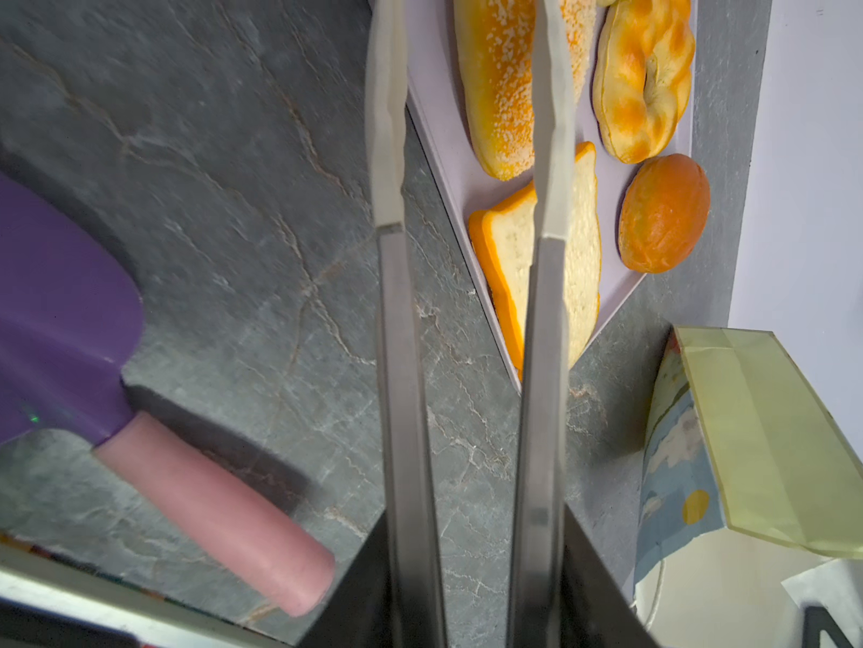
how far is the golden twisted fake bread loaf seen at 646,41 in front of gripper along the direction its pointing
Give it in centimeters.

20.6 cm

Is the bag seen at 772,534 located at the right of the gripper, in this picture?

Yes

Fingertips to the lilac plastic tray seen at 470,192: how far (centimeters)?

15.3 cm

What's the sideways correction so the jaws line up with the golden twisted fake bread loaf seen at 646,41 (centimeters)?

Right 11.2 cm

